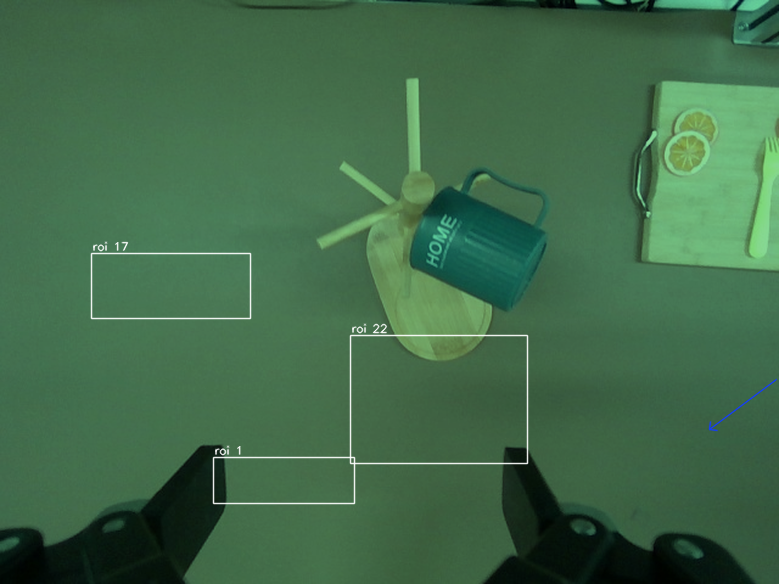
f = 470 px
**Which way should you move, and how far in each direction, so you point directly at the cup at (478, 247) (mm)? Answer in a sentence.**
The planar move that aligns the end effector with the cup at (478, 247) is 79 mm right and 83 mm up.

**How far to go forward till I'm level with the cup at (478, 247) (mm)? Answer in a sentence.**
The remaining forward travel before the fingers are even with the cup at (478, 247) is 226 mm.

